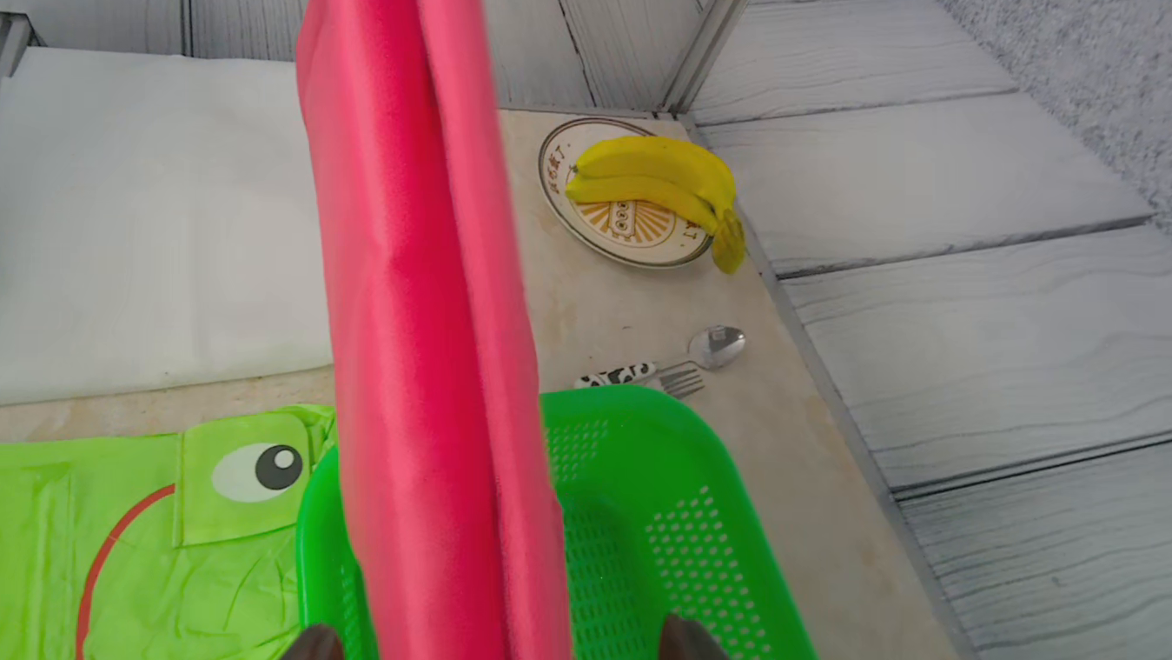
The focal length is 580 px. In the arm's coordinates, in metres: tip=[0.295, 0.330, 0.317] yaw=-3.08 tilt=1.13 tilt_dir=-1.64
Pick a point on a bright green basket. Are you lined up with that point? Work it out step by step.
Bright green basket: at (668, 547)
Going straight down, the gripper lands at: (508, 633)
Offset right in the picture ~ 0.178 m
Offset up in the picture ~ 0.095 m
Picture right, in the arm's axes = (cos(yaw), sin(yaw)) = (cos(-3.08), sin(-3.08)) = (-0.998, -0.062)
Picture up, in the arm's axes = (-sin(yaw), cos(yaw)) = (0.062, -0.998)
Move = offset right * picture right + offset up * picture up = 0.178 * (-0.998, -0.062) + 0.095 * (0.062, -0.998) = (-0.172, -0.106) m
New position = tip + move = (0.295, 0.330) + (-0.172, -0.106) = (0.123, 0.224) m
Length of the move = sqrt((-0.172)**2 + (-0.106)**2) = 0.202 m
Lined up (within 0.02 m)? 0.202 >= 0.02, so no
